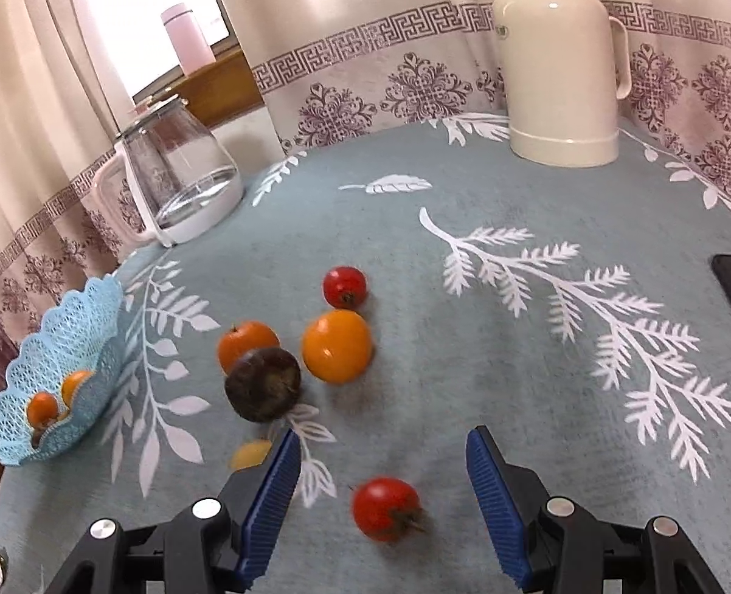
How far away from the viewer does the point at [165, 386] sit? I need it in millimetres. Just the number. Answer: 253
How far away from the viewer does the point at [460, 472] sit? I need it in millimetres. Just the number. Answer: 144
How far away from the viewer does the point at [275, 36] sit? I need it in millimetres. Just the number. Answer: 461
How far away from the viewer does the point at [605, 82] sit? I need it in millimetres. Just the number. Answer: 262
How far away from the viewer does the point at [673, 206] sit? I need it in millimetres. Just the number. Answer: 226
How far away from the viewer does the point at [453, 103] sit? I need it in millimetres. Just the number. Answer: 522
